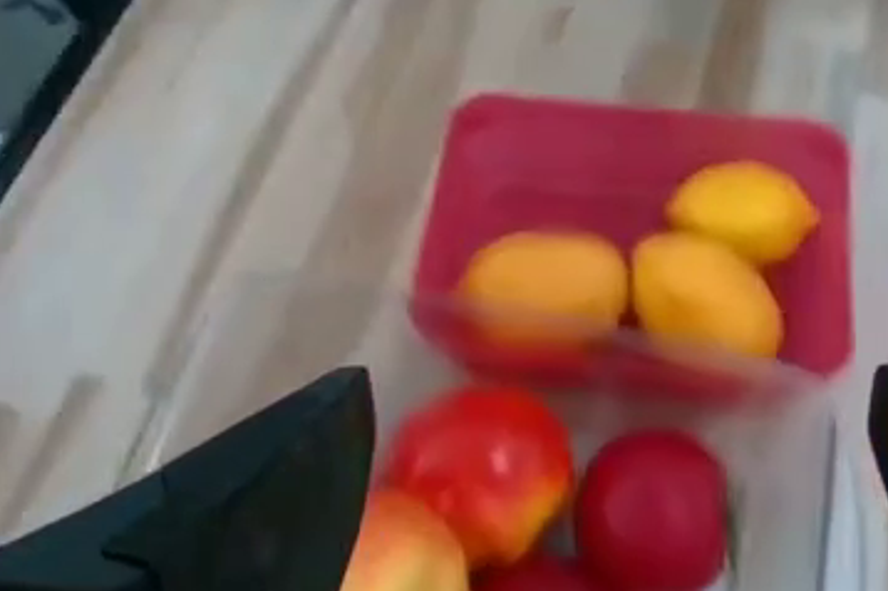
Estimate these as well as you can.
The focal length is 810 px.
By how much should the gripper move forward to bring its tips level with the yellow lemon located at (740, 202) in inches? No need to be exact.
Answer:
Approximately 10 in.
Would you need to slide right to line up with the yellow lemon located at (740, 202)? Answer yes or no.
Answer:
Yes.
